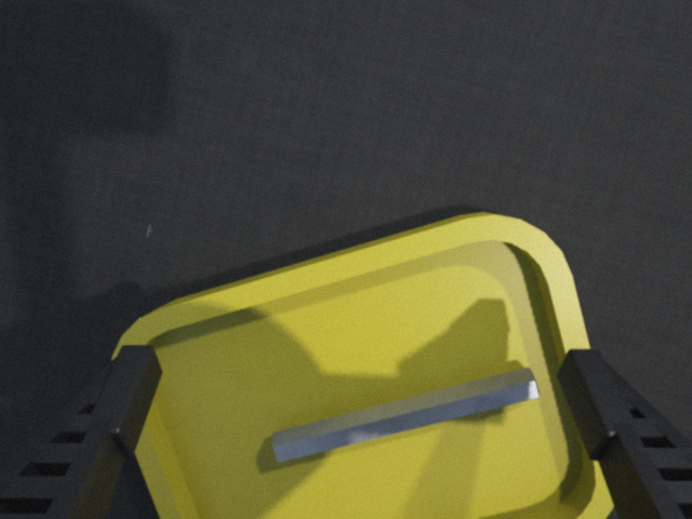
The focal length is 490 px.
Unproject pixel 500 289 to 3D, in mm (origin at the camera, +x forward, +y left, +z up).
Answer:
(123, -38, -7)

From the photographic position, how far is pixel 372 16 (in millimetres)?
118

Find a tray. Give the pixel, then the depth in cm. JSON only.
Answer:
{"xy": [367, 367], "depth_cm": 12.8}

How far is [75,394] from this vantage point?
0.449 feet

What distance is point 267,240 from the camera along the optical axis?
127 mm

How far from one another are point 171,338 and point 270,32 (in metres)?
0.081

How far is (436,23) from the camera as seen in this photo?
117 mm

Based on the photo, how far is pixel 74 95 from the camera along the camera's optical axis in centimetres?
12.4

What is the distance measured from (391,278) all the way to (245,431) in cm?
5.7

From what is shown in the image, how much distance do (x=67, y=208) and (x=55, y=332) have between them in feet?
0.113

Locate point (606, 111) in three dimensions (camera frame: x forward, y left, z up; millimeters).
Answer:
(118, -62, 35)

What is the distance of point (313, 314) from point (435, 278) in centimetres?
3.2

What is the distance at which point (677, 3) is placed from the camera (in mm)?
113

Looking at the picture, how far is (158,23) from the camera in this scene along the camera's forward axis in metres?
0.121

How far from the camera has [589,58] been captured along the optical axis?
0.381 ft
